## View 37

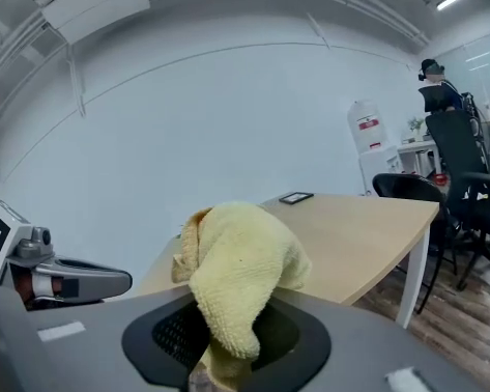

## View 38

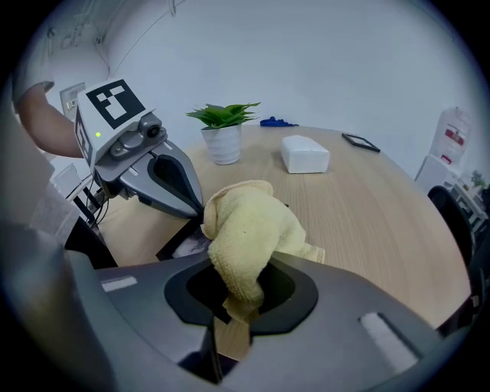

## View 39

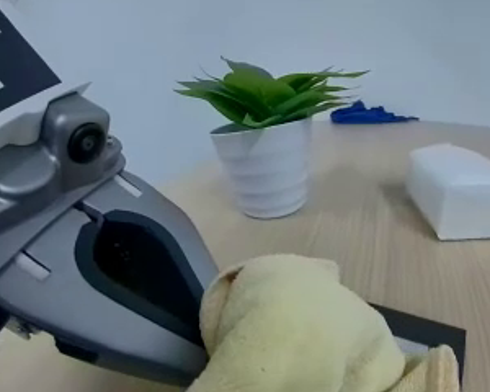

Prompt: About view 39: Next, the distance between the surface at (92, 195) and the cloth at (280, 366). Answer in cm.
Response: The surface at (92, 195) and the cloth at (280, 366) sit about 10.8 centimetres from each other.

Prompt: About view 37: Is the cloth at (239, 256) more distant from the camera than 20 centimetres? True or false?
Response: false

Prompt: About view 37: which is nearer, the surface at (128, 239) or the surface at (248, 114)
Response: For the surface at (128, 239) versus the surface at (248, 114), closer to the camera is the surface at (128, 239).

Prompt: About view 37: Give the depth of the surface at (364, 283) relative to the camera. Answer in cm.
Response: Along the camera's viewing axis, the surface at (364, 283) is 21.9 centimetres out.

